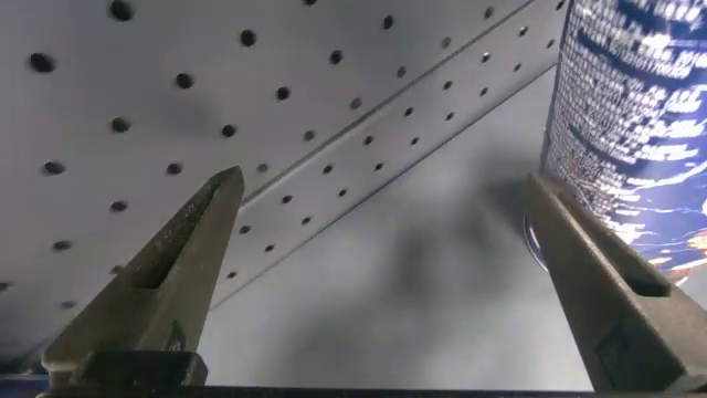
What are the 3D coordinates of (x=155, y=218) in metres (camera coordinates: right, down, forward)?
(-0.081, 0.006, 0.146)

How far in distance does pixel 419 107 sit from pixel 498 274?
89 millimetres

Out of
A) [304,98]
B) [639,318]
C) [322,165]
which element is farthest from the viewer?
[322,165]

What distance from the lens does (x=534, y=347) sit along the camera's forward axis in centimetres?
15.5

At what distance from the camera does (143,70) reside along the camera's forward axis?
0.108 metres

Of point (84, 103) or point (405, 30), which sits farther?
point (405, 30)

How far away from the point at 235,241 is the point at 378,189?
8.3 centimetres

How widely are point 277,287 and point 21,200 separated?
0.116 m

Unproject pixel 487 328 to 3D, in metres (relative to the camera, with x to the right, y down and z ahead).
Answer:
(0.058, 0.056, 0.163)

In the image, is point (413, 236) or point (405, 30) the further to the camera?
point (413, 236)

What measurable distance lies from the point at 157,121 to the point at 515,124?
0.181m

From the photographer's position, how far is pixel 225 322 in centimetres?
19.8

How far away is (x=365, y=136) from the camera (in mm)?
175

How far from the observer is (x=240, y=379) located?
180 millimetres

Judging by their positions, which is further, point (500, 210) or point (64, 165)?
point (500, 210)

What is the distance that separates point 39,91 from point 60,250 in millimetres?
64

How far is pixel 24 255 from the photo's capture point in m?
0.128

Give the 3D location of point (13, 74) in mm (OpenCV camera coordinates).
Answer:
(-89, -33, 93)

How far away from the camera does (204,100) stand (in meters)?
0.124

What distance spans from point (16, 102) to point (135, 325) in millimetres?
76

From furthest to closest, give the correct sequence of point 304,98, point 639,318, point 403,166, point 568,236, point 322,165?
point 403,166
point 322,165
point 304,98
point 568,236
point 639,318

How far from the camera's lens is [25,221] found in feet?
0.394

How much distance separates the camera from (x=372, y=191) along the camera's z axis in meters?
0.208
